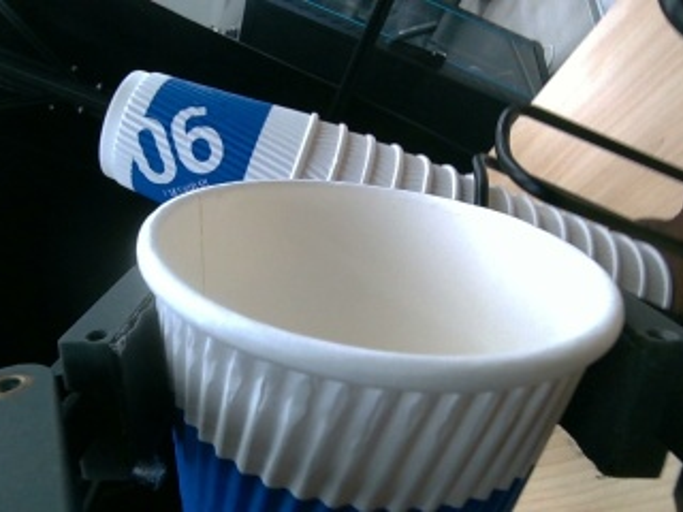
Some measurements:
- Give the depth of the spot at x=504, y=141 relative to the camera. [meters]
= 0.213
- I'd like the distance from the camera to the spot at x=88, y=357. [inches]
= 2.6
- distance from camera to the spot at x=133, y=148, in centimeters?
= 20.8
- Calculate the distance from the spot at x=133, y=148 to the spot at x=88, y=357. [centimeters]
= 16.7
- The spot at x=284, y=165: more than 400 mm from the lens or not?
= nope
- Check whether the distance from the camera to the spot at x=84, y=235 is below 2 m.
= yep
